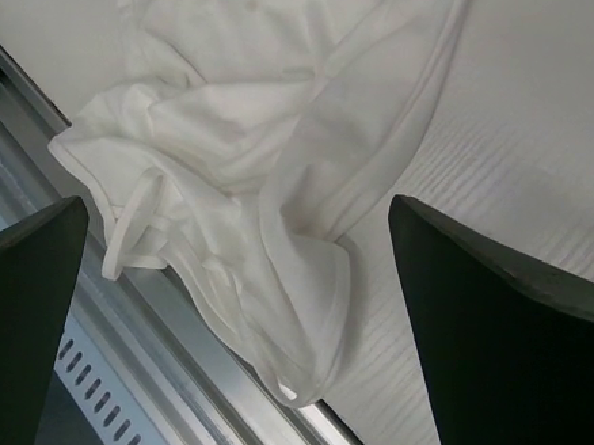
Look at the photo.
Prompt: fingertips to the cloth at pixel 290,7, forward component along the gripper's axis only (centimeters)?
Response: 19.2 centimeters

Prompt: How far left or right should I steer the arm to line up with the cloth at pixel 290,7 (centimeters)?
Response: right by 3.2 centimeters

